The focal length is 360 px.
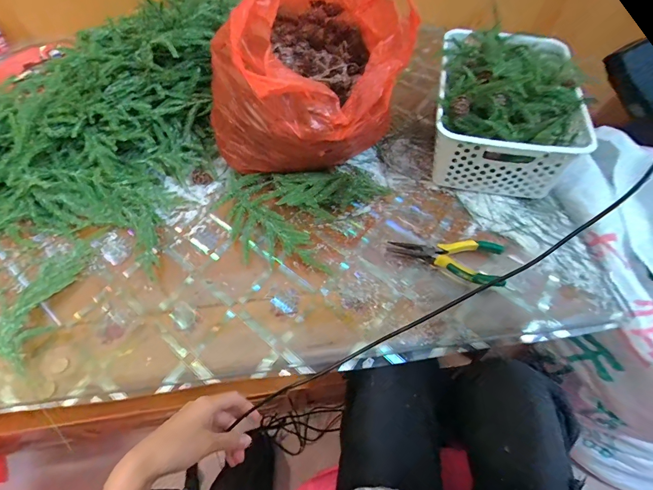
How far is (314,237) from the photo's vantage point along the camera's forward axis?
21.44 inches

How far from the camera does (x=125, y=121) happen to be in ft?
1.949

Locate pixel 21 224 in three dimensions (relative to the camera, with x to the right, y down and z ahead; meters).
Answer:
(-0.469, -0.031, 0.556)

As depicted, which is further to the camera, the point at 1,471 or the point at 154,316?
the point at 1,471

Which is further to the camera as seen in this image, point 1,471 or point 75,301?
point 1,471

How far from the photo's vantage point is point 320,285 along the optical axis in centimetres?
50.2

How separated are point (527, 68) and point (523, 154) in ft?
0.520

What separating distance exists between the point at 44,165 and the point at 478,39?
76.4cm

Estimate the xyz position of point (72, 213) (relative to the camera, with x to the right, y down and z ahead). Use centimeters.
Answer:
(-39.1, -4.9, 55.6)

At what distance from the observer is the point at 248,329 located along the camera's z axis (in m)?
0.471

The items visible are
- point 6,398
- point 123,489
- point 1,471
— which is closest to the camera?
point 123,489

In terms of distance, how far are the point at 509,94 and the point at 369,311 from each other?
1.247 ft

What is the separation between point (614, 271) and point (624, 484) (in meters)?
0.585

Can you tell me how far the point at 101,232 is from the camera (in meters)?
0.555

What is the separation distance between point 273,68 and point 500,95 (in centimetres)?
33.6

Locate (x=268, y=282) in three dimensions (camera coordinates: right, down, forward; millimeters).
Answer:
(-81, 53, 506)

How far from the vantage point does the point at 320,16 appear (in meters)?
0.590

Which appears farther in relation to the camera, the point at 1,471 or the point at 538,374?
the point at 1,471

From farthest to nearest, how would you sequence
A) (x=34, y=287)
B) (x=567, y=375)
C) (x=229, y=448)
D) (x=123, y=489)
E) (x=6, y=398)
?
(x=567, y=375), (x=34, y=287), (x=6, y=398), (x=229, y=448), (x=123, y=489)

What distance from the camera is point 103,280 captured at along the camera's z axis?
1.675 feet

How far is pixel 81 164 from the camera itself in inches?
23.14

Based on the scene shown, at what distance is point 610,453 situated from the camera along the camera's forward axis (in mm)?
753

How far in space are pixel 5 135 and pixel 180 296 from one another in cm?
43.4
